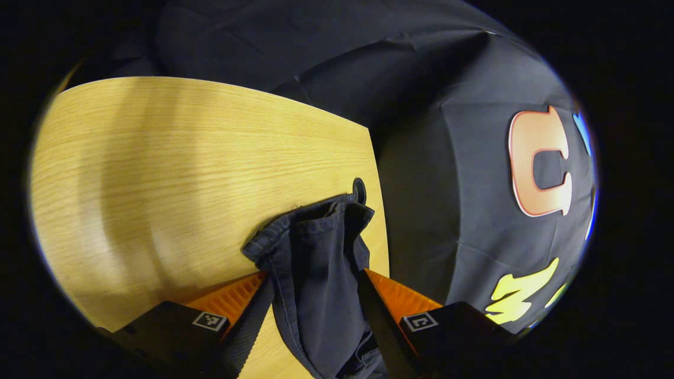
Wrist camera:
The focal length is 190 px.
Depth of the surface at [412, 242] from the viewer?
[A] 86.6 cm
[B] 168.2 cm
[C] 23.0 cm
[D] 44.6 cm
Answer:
[D]
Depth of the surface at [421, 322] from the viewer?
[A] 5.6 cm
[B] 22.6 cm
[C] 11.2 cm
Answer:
[A]
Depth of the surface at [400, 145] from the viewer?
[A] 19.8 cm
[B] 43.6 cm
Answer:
[B]
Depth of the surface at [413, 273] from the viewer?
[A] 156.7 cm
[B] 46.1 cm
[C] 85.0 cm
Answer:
[B]
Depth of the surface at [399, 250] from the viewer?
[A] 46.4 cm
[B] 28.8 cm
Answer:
[A]
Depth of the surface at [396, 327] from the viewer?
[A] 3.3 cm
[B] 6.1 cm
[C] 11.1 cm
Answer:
[B]
